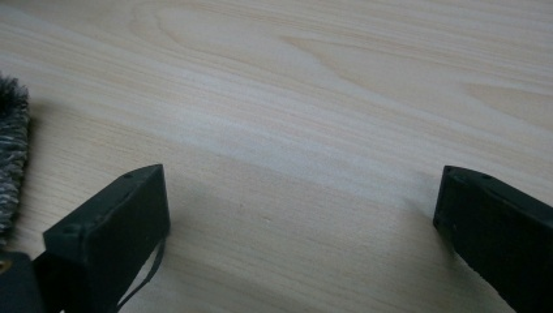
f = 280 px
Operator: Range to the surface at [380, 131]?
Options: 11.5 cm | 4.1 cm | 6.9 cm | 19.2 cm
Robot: 11.5 cm
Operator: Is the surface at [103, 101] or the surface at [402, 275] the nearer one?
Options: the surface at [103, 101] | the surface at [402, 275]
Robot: the surface at [402, 275]
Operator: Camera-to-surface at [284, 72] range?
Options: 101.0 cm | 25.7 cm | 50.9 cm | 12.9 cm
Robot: 12.9 cm
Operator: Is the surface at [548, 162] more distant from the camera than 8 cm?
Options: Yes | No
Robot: Yes
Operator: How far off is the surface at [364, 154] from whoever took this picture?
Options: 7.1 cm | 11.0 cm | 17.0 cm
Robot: 11.0 cm
